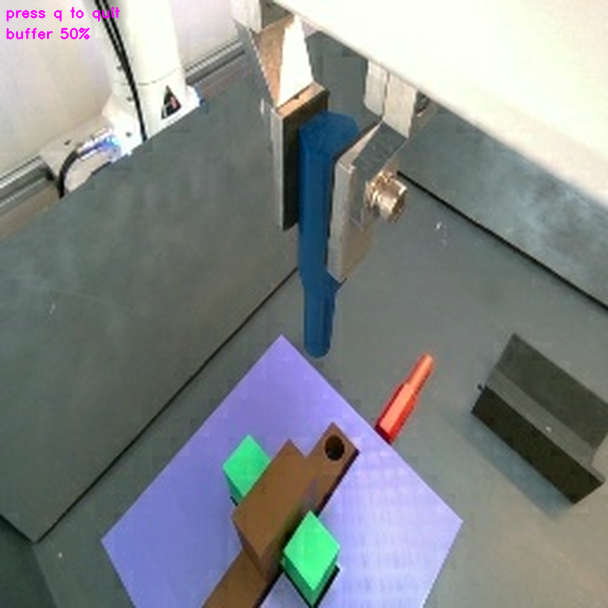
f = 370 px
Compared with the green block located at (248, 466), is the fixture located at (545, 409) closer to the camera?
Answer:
No
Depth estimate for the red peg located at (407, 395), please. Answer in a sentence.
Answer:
The estimated depth of the red peg located at (407, 395) from the camera is 43.0 cm.
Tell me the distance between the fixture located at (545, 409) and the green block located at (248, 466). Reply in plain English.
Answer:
Straight-line distance, the fixture located at (545, 409) to the green block located at (248, 466): 35.7 cm.
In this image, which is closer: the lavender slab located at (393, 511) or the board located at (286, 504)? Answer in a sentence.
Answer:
In the depth comparison of the lavender slab located at (393, 511) and the board located at (286, 504), the closer one is the board.
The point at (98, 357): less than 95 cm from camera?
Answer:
Yes
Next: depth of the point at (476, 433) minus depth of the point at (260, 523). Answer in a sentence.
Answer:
The front-to-back separation from the point at (260, 523) back to the point at (476, 433) is 17.1 cm.
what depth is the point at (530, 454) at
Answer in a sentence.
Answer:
Measured from the camera, the point at (530, 454) is 40.2 cm away.
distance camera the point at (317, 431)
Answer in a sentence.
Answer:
Looking through the camera, the point at (317, 431) is about 37.6 cm away.
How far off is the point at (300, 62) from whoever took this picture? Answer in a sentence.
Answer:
Measured from the camera, the point at (300, 62) is 13.0 cm away.
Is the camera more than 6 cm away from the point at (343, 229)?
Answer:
Yes
